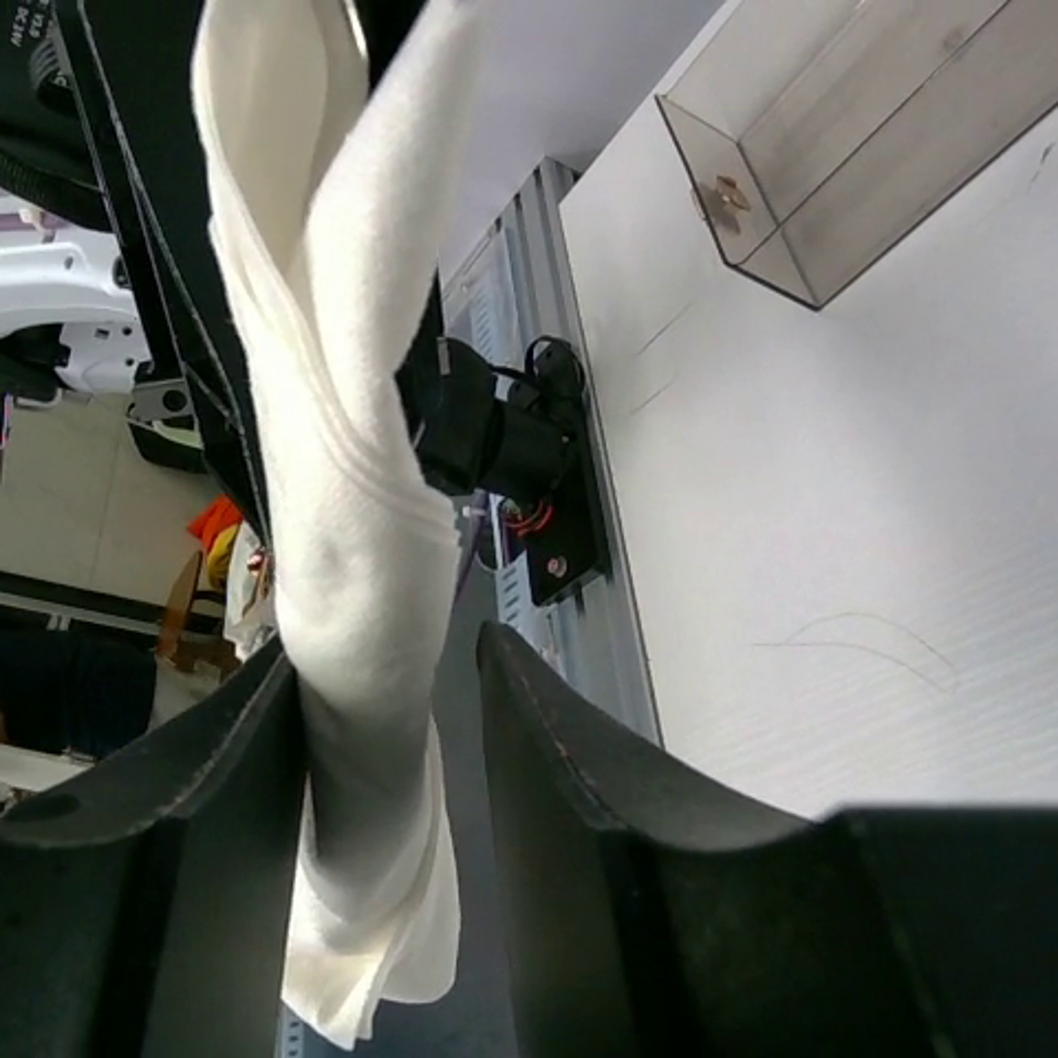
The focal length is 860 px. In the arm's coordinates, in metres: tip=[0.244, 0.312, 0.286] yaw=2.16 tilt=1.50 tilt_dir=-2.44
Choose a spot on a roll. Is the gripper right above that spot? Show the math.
Roll: pixel (360, 554)
Spot straight below the gripper: right of the picture
Offset right in the picture ≈ 0.035 m (as if seen from straight overhead; perspective puts the point's pixel left of the landing spot)
Offset up in the picture ≈ -0.008 m
Picture right, in the arm's axes = (cos(yaw), sin(yaw)) = (cos(2.16), sin(2.16)) = (-0.556, 0.831)
Picture up, in the arm's axes = (-sin(yaw), cos(yaw)) = (-0.831, -0.556)
Move = offset right × picture right + offset up × picture up = 0.035 × (-0.556, 0.831) + (-0.008) × (-0.831, -0.556) = (-0.013, 0.034) m
Goal = tip + move = (0.244, 0.312) + (-0.013, 0.034) = (0.231, 0.346) m
Distance to move = √((-0.013)² + 0.034²) = 0.036 m
Lined up (within 0.02 m)? 0.036 ≥ 0.02, so no
